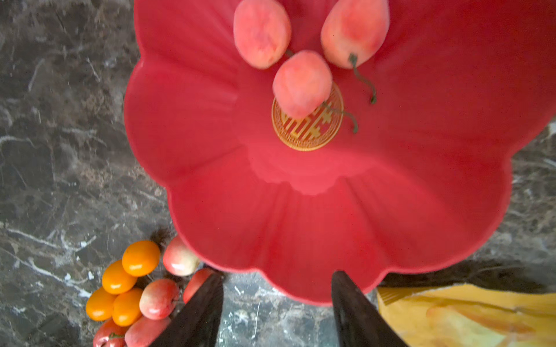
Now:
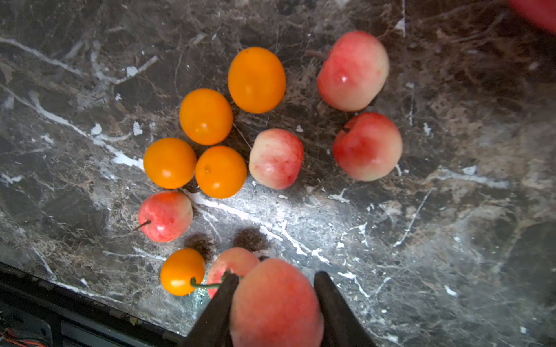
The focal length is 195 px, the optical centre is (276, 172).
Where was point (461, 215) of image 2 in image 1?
[281, 316]
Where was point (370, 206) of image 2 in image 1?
[230, 314]
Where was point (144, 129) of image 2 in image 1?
[95, 275]
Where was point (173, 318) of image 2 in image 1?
out of view
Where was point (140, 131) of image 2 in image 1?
[92, 276]
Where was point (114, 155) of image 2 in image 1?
[79, 292]
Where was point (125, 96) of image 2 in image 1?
[81, 257]
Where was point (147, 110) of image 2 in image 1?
[95, 265]
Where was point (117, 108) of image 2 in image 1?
[78, 264]
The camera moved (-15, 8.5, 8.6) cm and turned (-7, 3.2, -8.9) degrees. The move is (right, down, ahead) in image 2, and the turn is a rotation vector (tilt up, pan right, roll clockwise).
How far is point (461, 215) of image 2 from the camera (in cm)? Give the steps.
In image 1: (281, 316)
Lens distortion: small, but non-square pixels can throw off triangulation
Depth ≈ 13.1 cm
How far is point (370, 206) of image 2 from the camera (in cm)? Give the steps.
In image 1: (230, 314)
Lens distortion: small, but non-square pixels can throw off triangulation
Depth ≈ 13.9 cm
